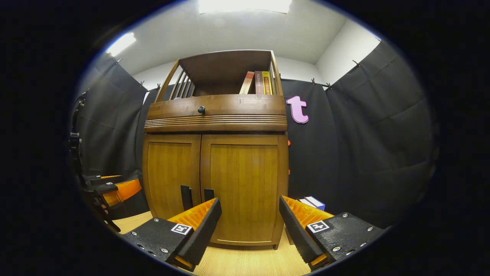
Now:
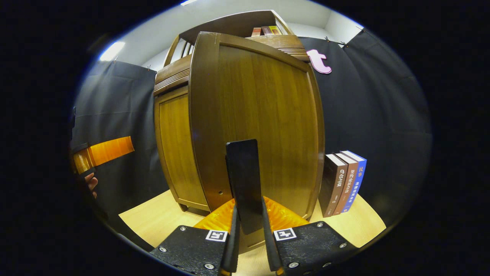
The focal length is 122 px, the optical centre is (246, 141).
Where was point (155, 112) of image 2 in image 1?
[144, 149]
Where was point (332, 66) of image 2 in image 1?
[310, 113]
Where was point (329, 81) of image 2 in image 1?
[304, 130]
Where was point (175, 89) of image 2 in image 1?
[166, 134]
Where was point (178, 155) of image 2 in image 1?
[163, 194]
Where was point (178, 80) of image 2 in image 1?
[170, 126]
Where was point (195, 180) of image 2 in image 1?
hidden
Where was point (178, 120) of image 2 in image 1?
[167, 165]
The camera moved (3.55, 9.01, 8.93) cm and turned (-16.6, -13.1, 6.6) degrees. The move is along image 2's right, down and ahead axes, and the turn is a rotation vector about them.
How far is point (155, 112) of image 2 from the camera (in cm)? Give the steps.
Same point in image 1: (144, 149)
Lens distortion: too large to triangulate
Depth ≈ 38.5 cm
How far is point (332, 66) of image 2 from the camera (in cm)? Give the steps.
Same point in image 1: (310, 113)
Lens distortion: too large to triangulate
Depth ≈ 59.4 cm
